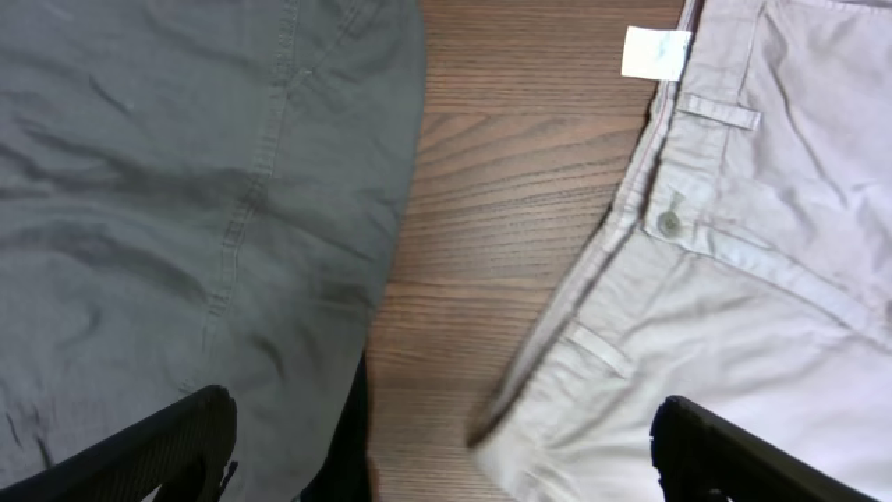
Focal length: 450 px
Jaw opening for the small white tag? (in centimeters) Tell me briefly. Looks like 4.6 cm.
